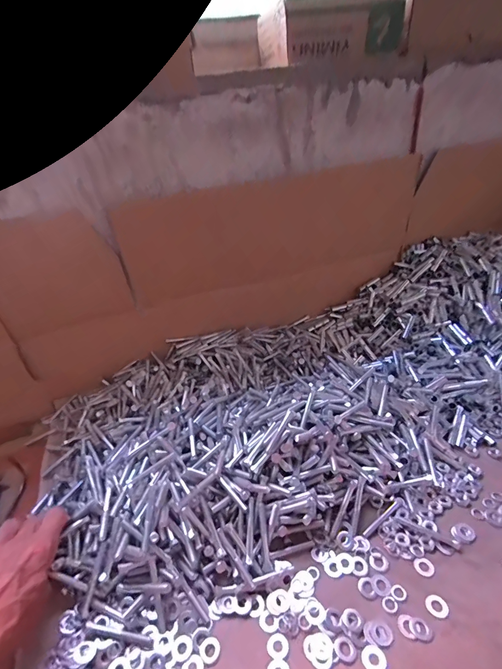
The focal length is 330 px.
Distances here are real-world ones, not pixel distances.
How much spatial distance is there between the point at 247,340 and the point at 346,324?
7.02 inches

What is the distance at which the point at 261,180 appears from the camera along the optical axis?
1.675 feet

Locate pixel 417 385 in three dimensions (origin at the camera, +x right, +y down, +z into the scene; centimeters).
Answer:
(22.5, 7.0, 44.6)

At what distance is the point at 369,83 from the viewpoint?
49.4 cm

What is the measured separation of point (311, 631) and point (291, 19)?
68.1 centimetres

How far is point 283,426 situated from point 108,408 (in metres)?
0.278

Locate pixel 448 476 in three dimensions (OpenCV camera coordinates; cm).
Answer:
(22.0, 15.9, 36.4)

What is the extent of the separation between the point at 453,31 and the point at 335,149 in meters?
0.333

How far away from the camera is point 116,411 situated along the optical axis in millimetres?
472

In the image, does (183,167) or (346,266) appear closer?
(183,167)

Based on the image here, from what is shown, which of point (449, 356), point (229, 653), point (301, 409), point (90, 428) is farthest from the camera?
point (449, 356)

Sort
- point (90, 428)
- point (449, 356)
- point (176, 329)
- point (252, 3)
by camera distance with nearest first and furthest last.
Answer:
point (90, 428) < point (449, 356) < point (176, 329) < point (252, 3)

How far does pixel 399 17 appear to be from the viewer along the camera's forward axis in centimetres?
48.3

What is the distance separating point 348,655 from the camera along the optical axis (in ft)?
0.809

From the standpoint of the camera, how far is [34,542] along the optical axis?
0.906 ft

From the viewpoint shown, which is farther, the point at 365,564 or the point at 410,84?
the point at 410,84

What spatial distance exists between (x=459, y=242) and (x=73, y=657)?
2.507 feet

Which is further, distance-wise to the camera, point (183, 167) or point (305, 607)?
point (183, 167)

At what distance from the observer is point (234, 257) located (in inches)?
22.44

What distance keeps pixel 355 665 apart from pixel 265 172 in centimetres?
56.2

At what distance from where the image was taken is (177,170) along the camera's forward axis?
466mm

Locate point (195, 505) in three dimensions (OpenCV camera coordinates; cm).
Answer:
(-5.5, 16.9, 31.8)

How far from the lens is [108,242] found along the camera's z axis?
471 mm
